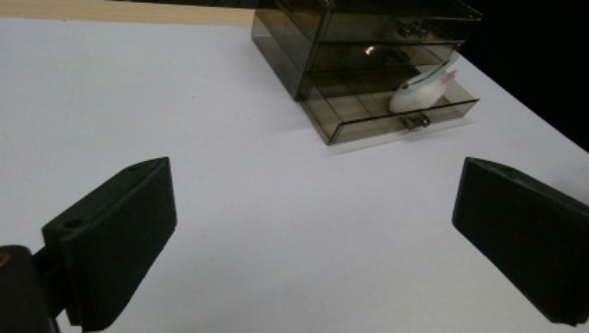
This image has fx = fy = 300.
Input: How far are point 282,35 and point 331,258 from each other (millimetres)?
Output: 237
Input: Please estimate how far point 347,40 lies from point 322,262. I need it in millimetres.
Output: 209
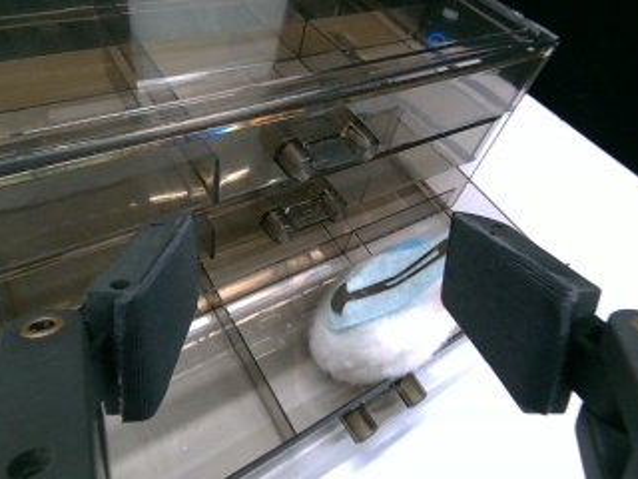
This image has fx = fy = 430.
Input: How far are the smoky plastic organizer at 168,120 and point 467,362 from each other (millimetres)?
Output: 167
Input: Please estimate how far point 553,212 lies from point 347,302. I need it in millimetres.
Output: 192
